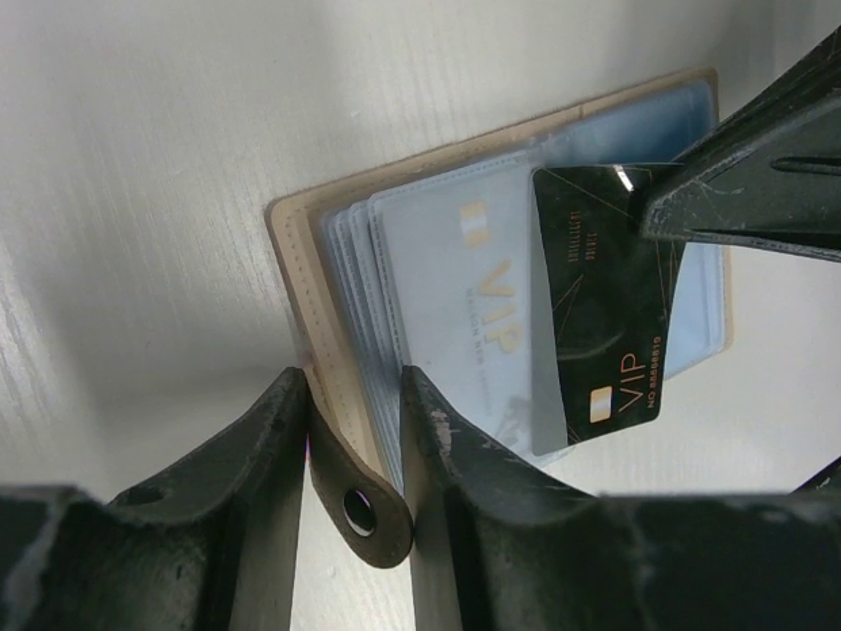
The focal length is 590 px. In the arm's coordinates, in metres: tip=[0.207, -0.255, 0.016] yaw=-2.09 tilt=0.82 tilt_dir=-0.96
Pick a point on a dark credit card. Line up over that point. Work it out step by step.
Dark credit card: pixel (611, 271)
Going straight down, the gripper lands at: (349, 379)
Offset right in the image ≈ 0.082 m
Offset up in the image ≈ 0.024 m
Image right, in the arm's axes = (cos(yaw), sin(yaw)) = (cos(-2.09), sin(-2.09)) = (-0.496, -0.868)
Image up, in the arm's axes = (-sin(yaw), cos(yaw)) = (0.868, -0.496)
Move = offset right × image right + offset up × image up = 0.082 × (-0.496, -0.868) + 0.024 × (0.868, -0.496) = (-0.020, -0.083) m
Target = tip + move = (0.207, -0.255) + (-0.020, -0.083) = (0.187, -0.338) m
Length of the move = √((-0.020)² + (-0.083)²) = 0.085 m
Lined up to begin with (within 0.02 m)? 0.085 ≥ 0.02, so no
